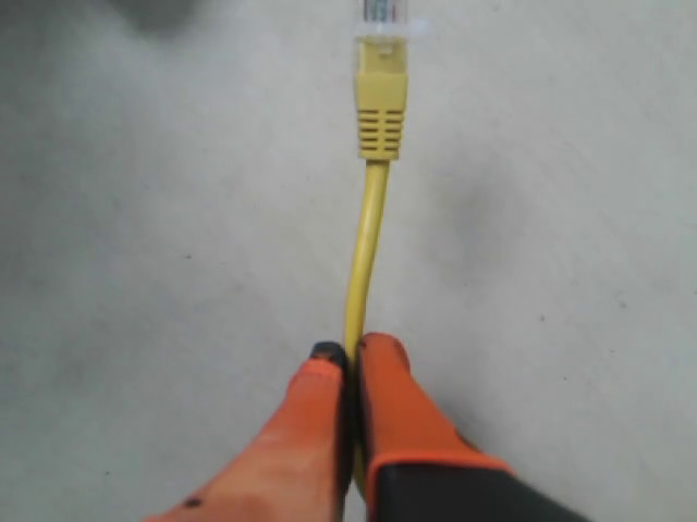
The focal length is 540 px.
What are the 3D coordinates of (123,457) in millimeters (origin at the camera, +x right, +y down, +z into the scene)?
(-68, 66, 164)

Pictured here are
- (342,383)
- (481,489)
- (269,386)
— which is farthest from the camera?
(269,386)

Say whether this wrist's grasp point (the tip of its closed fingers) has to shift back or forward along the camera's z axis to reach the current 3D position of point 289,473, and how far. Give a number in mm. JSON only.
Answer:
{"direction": "back", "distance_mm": 51}

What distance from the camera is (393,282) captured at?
6.47 inches

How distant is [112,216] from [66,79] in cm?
4.6

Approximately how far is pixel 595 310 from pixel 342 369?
96mm

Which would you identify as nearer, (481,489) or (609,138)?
(481,489)

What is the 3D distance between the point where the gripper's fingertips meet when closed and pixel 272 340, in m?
0.051

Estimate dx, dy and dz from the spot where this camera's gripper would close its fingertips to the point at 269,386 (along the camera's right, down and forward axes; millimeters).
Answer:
(-25, 11, 44)

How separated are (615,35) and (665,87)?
2.2 cm

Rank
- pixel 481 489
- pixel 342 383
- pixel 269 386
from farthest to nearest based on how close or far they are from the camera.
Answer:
pixel 269 386
pixel 342 383
pixel 481 489

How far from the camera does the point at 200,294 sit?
0.543 ft

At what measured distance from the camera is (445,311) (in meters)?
0.164

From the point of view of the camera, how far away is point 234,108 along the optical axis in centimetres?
16.8

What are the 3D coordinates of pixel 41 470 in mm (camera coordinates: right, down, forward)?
(-93, 71, 164)

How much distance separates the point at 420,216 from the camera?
0.165 m

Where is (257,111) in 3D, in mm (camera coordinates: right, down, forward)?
(-28, -40, 167)

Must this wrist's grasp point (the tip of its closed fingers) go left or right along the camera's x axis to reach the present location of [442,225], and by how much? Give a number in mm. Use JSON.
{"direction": "right", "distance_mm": 28}

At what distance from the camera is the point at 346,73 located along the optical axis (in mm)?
167

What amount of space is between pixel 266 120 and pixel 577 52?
0.321 ft

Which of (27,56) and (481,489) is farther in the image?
(27,56)

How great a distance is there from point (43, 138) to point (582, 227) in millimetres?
168

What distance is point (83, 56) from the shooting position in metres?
0.170

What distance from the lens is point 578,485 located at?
0.528ft

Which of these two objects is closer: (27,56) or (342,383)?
(342,383)

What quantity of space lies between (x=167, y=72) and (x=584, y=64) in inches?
5.07

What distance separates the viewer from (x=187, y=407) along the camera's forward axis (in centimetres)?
16.4
